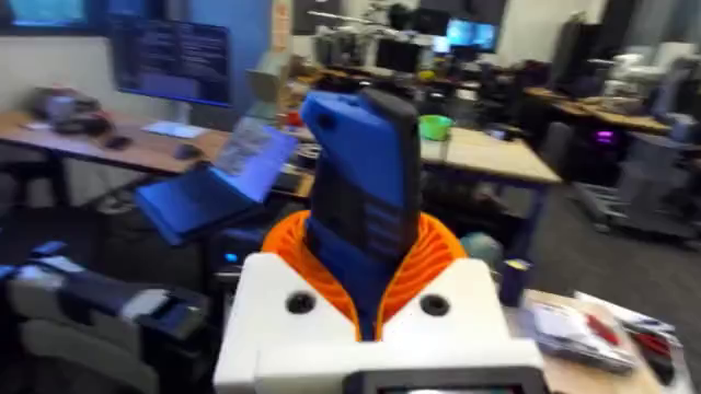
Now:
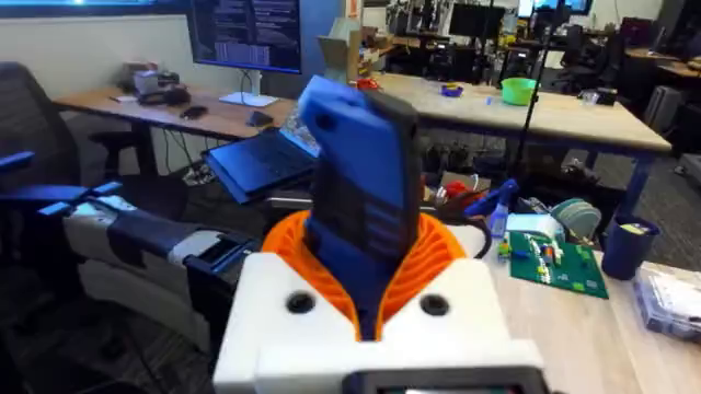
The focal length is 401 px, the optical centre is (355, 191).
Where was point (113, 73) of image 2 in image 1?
[23, 98]
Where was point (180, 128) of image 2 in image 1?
[102, 161]
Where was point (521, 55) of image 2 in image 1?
[436, 94]
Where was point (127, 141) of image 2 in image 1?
[39, 171]
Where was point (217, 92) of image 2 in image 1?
[141, 120]
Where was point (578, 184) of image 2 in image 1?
[488, 213]
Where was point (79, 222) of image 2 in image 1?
[26, 285]
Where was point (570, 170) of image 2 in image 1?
[481, 199]
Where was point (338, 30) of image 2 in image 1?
[267, 64]
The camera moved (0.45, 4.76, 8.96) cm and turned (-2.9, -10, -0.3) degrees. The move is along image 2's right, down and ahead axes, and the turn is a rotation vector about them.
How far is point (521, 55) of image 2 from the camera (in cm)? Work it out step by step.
Same point in image 1: (436, 94)
Lens distortion: small
With the camera's turn undone = (436, 94) rotated by (2.9, 10, 0.3) degrees = (515, 67)
Parallax in y = 67 - 55 = 12 px
Pixels from centre = 67 - 191 = -124 px
Depth = (focal length × move down - pixels from centre × move ahead) / parallax = (401 × 4.76 - (-124) × 8.96) / 12 = (1908.76 - (-1111.04)) / 12 = 3019.8 / 12 = 251.7 cm
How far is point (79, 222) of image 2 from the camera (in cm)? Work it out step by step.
Same point in image 1: (26, 285)
Lens distortion: small
With the camera's turn undone = (26, 285) rotated by (2.9, 10, 0.3) degrees = (131, 253)
Parallax in x = 131 - 79 = 52 px
Pixels from centre = 131 - 355 = -224 px
Depth = (focal length × move right - pixels from centre × move ahead) / parallax = (401 × 0.45 - (-224) × 8.96) / 52 = (180.45 - (-2007.04)) / 52 = 2187.49 / 52 = 42.1 cm
